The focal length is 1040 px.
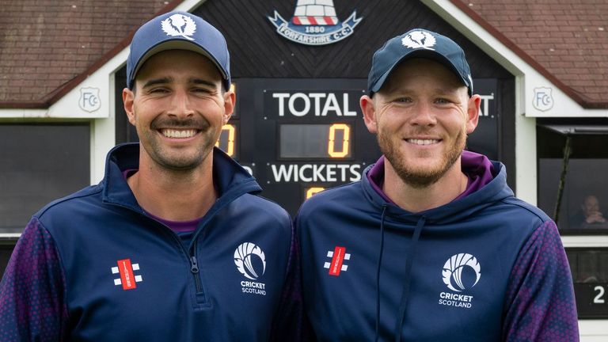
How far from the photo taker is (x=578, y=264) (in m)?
13.2

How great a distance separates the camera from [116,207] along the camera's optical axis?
3674mm

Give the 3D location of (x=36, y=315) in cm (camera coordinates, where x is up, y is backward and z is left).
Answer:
(-48, -346, 89)

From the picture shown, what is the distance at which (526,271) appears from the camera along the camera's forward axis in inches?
139

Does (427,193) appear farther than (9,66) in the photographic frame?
No

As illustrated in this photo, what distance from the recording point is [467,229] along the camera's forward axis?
12.0 feet

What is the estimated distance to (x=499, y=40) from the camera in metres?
13.0

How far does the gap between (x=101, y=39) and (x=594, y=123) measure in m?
6.52

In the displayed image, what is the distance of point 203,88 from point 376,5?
996 centimetres

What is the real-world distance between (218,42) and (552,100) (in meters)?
10.1

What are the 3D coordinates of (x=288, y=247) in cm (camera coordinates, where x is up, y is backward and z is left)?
(-29, -399, 6)

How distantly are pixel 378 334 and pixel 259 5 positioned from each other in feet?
33.1

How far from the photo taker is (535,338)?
3443 millimetres

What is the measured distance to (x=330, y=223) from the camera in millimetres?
3920

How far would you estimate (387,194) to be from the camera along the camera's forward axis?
3.87 metres

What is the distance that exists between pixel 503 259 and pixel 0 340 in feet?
5.63

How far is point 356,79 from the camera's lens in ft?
42.1

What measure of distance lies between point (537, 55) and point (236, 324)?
37.1 feet

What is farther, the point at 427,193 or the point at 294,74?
the point at 294,74

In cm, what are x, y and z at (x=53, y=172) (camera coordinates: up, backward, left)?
(-3, -1317, 318)

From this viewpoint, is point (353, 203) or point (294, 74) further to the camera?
point (294, 74)
